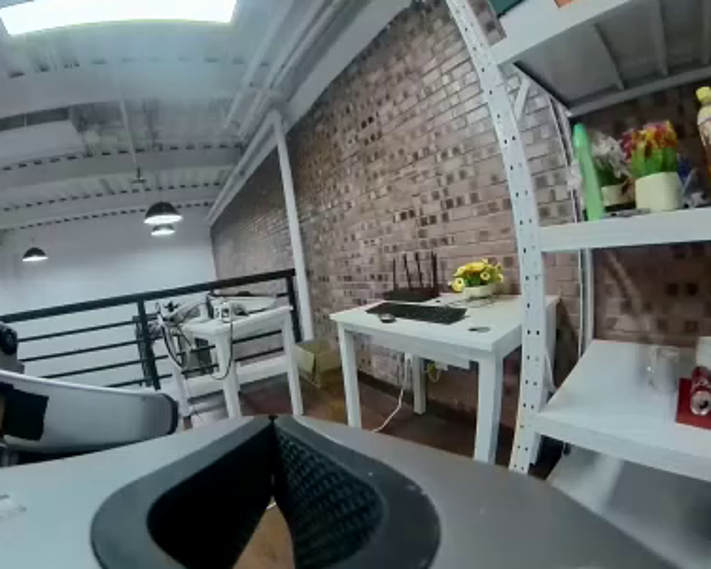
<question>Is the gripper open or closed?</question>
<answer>It looks closed, with the fingertips meeting</answer>
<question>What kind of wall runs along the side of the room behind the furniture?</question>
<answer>A brick wall</answer>
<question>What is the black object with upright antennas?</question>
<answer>A Wi-Fi router</answer>
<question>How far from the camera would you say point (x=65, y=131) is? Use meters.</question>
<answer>Around 1.54 m.</answer>
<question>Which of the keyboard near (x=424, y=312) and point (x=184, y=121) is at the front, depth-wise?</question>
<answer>I'd say the keyboard near (x=424, y=312).</answer>
